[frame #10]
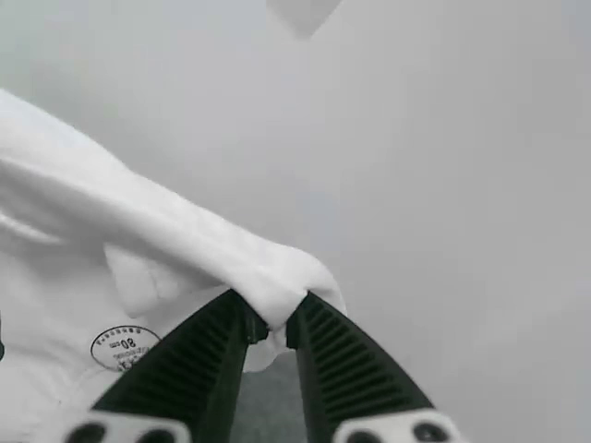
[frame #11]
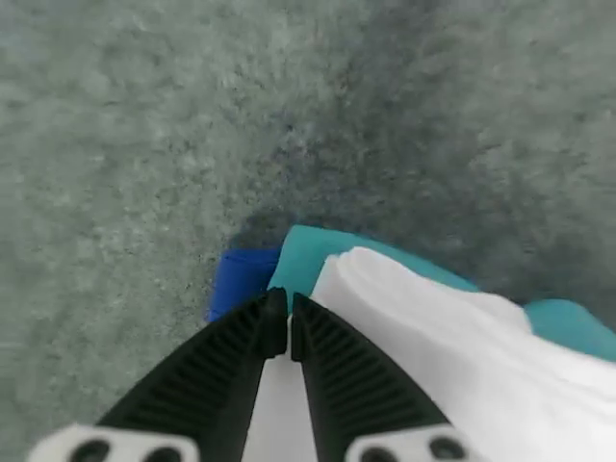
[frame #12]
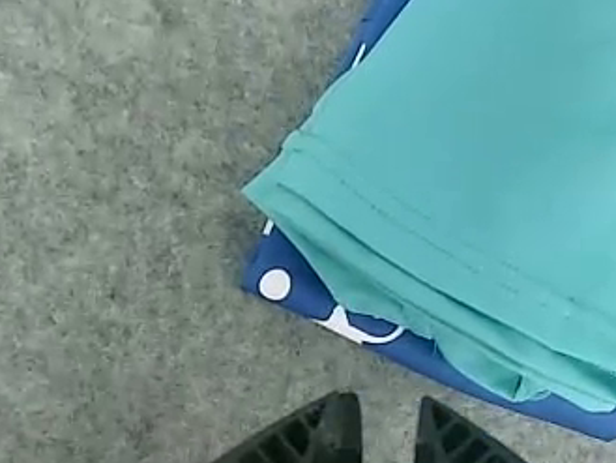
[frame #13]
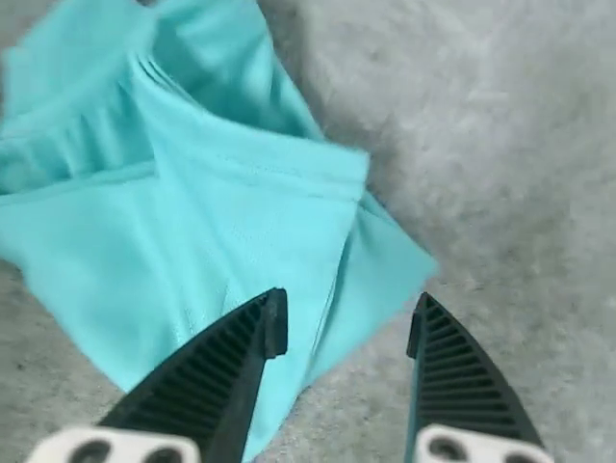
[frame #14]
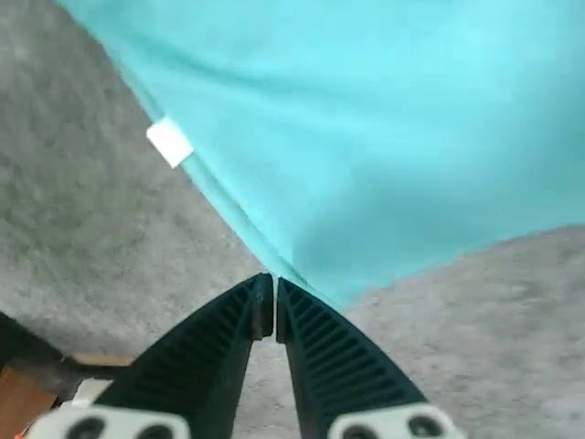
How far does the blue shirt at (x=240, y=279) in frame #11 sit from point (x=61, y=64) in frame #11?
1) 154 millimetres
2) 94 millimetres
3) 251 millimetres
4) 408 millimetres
2)
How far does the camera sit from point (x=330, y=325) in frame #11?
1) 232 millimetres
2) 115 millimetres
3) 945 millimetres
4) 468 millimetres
2)
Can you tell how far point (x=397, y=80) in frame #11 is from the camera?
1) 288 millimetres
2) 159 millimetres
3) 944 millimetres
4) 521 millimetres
2)
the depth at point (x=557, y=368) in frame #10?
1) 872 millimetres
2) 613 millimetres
2)
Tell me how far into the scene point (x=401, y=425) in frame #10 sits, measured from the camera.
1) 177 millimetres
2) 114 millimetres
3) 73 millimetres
3)
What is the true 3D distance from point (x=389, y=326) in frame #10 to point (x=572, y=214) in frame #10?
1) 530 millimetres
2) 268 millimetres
2)
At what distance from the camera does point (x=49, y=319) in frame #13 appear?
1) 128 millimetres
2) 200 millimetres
2)
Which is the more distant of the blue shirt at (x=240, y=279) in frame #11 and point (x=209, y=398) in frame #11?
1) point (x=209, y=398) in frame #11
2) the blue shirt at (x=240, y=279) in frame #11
2)
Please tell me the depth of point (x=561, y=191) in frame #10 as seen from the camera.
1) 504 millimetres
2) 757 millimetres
1)
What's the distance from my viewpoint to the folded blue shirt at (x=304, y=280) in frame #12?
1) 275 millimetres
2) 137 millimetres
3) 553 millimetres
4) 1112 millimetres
1)
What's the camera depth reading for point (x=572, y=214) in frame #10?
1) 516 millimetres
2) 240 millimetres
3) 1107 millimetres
1)
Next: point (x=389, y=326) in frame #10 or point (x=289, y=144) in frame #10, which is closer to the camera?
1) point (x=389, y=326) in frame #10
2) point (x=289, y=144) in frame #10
2)
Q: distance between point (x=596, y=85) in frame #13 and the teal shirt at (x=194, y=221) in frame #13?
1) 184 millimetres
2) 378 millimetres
1)
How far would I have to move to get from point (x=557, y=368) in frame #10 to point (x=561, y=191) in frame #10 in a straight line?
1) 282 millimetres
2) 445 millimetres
1)
